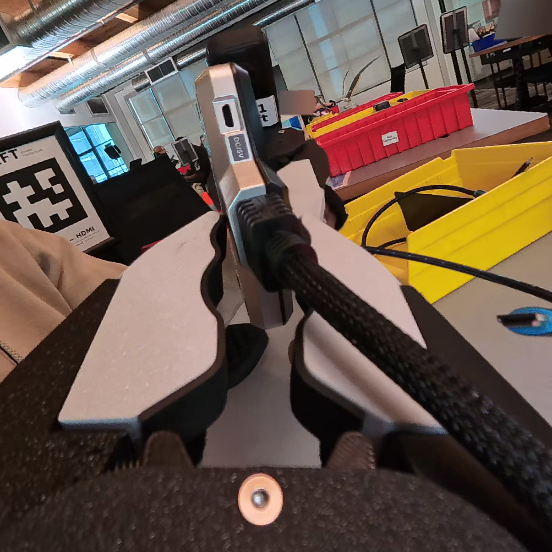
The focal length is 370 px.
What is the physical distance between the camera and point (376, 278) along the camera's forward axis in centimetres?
9.8

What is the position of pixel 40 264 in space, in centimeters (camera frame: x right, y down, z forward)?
(-28.5, -1.8, 43.2)

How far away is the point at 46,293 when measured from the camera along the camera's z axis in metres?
0.422

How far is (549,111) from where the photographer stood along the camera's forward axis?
3.316m

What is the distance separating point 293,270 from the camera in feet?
0.298

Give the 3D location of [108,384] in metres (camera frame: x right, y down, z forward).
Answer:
(-0.031, 0.019, 0.069)

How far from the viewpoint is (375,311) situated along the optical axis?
0.077m

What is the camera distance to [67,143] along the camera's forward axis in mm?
801

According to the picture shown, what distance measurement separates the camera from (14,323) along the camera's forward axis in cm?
37.8

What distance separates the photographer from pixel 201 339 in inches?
3.10

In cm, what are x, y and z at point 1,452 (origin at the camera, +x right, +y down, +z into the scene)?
(-4.3, 2.7, 5.9)

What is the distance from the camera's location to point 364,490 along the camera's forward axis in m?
0.054
